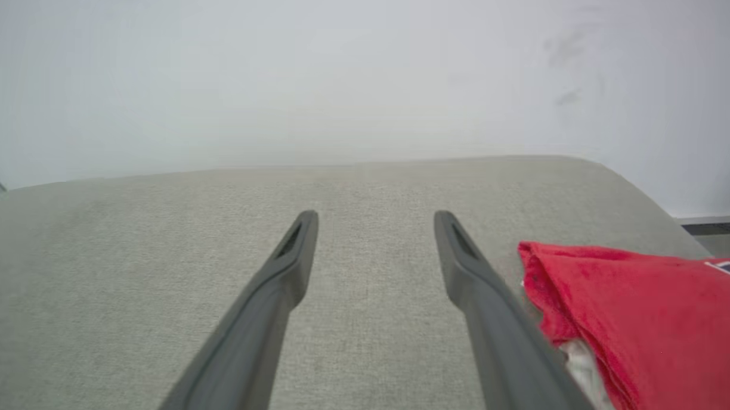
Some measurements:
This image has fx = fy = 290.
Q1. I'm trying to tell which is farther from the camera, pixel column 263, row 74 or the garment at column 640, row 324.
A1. pixel column 263, row 74

